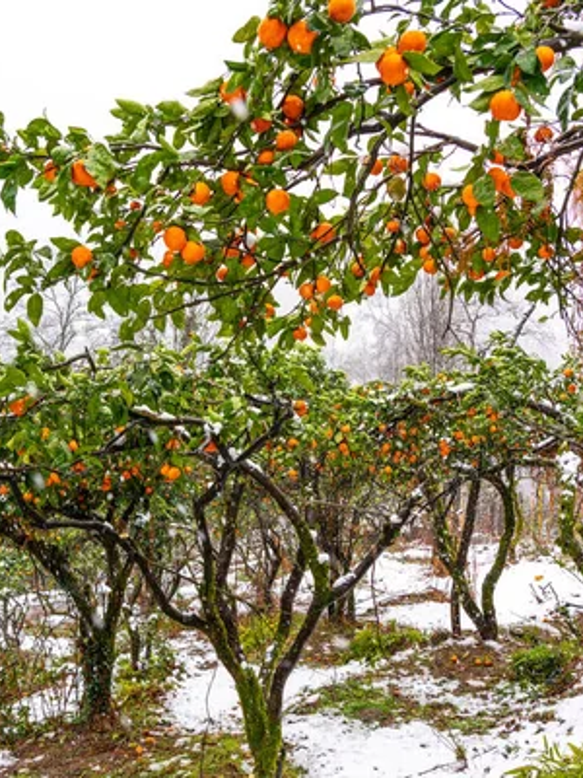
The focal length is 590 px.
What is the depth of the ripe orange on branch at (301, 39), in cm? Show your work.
Opposite edges: (301, 20), (301, 54)
Physical size ≈ 6.0 cm
Size in the image = 54 − 20 = 34 px
Depth = focal length × physical size / size in the image = 590 × 6.0 / 34 = 104.1 cm
